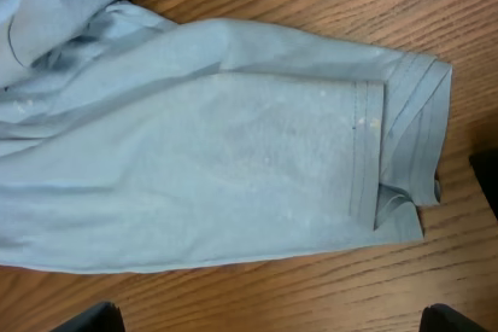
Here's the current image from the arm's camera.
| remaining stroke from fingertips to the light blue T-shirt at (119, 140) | 8.8 inches |
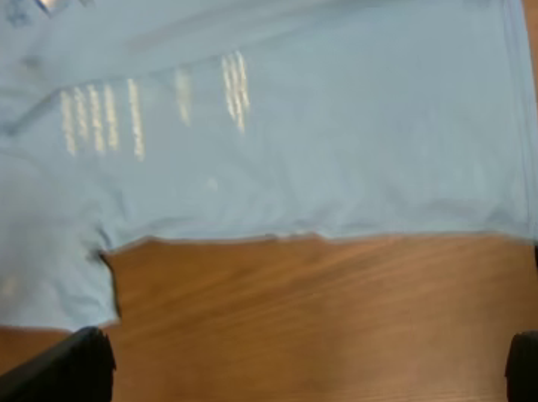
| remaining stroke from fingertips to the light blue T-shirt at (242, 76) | 15.4 inches |
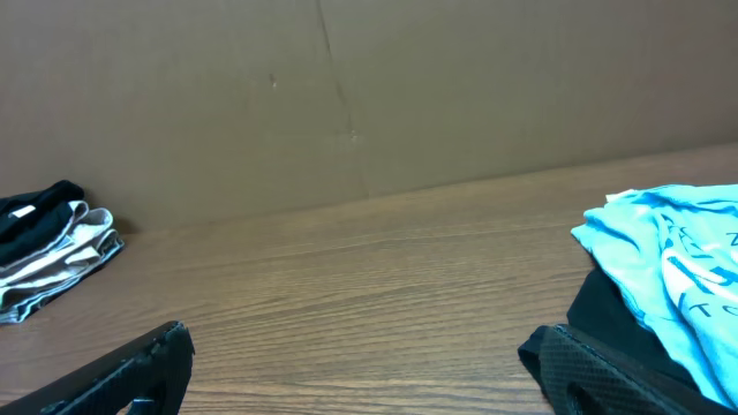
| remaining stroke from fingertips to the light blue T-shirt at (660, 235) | 8.7 inches |
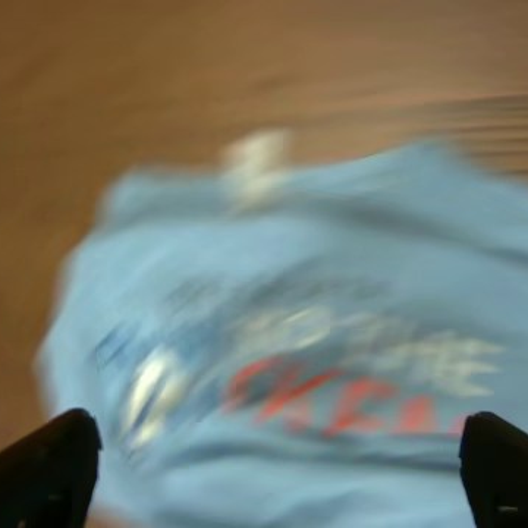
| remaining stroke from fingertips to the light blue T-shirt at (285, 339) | 8.6 inches |
